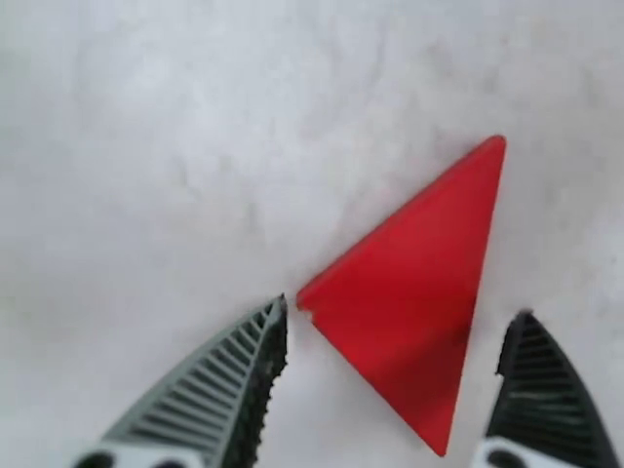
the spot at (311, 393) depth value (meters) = 0.14
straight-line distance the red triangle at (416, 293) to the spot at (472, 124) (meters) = 0.05
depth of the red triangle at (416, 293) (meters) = 0.12
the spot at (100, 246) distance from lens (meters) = 0.12
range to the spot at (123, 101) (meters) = 0.11
